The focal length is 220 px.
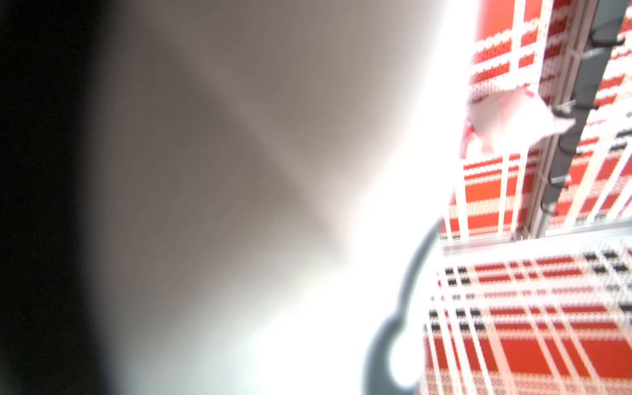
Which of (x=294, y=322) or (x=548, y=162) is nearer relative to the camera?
(x=294, y=322)

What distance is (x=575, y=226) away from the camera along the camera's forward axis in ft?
1.748

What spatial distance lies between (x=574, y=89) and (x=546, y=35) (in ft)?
0.284

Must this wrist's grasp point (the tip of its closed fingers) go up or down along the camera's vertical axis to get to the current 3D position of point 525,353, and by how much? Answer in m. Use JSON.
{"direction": "down", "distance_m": 0.273}

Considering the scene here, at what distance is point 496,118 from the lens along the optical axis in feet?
1.029

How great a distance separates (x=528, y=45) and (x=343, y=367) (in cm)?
45.9

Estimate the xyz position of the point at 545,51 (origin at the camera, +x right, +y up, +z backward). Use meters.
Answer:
(0.328, 0.193, -0.316)

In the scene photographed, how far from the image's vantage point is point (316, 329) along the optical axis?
68 millimetres

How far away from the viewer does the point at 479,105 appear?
344 millimetres

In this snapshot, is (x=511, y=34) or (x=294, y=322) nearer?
(x=294, y=322)

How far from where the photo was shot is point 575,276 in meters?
0.518

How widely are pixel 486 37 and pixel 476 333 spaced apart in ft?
1.947

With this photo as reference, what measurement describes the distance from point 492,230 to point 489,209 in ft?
0.279

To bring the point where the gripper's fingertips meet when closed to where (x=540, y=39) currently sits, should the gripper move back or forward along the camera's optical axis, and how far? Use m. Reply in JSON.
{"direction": "forward", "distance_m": 0.213}

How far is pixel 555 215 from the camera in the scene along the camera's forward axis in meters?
0.515

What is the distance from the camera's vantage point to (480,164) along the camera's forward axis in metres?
0.471

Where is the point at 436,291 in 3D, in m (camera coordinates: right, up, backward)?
(0.347, -0.261, -0.639)

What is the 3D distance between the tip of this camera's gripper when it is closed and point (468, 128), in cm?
37.4

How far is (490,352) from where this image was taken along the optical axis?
507 mm

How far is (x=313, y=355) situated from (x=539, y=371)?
26.35 inches

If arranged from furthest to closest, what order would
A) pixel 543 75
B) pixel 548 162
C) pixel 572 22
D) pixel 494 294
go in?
pixel 494 294
pixel 548 162
pixel 543 75
pixel 572 22

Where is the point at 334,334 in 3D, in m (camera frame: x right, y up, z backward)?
(0.006, -0.042, -0.070)

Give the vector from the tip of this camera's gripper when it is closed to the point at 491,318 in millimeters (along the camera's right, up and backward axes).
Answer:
(431, -236, -449)

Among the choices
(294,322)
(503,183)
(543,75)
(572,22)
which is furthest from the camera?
(503,183)

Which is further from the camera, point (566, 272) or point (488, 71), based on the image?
point (566, 272)

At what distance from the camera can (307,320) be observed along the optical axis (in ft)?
0.207

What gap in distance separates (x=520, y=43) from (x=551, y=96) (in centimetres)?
10.5
